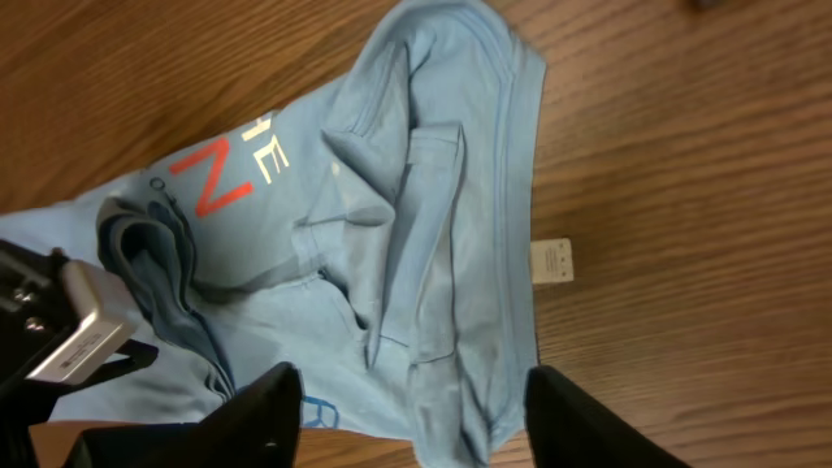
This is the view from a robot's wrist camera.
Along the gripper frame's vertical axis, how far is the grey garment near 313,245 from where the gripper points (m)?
You'd move 0.053 m down.
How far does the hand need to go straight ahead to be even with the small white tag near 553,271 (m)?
About 0.151 m along the axis.
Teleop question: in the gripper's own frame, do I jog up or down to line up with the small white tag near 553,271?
Go down.
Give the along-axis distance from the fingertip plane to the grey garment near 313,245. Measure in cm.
Around 17.9 cm to go.
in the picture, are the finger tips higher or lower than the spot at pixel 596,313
The finger tips are lower in the picture.
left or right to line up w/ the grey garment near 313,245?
From what I can see, left.
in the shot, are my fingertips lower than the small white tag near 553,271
Yes.
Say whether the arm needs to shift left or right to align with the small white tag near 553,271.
Pretty sure it's right.
